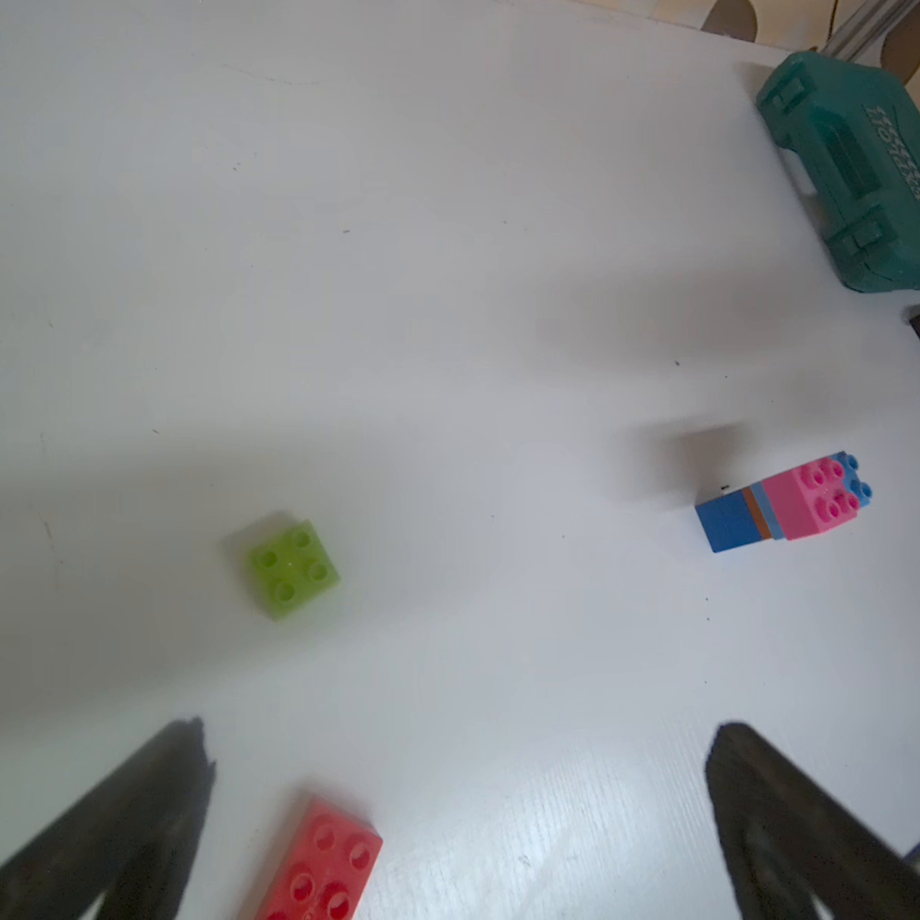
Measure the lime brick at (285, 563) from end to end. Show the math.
Real size ~ 3.2 cm
Edges: (271, 536), (306, 602)
Apparent size = sqrt((306 - 271)**2 + (602 - 536)**2) = 75 px
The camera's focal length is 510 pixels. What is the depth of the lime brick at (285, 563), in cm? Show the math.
Depth = focal length * real size / apparent size = 510 * 3.2 / 75 = 21.8 cm
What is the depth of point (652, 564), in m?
0.316
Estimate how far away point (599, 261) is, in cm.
38.7
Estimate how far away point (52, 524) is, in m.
0.221
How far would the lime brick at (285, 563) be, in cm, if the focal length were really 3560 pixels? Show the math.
Depth = focal length * real size / apparent size = 3560 * 3.2 / 75 = 151.9 cm
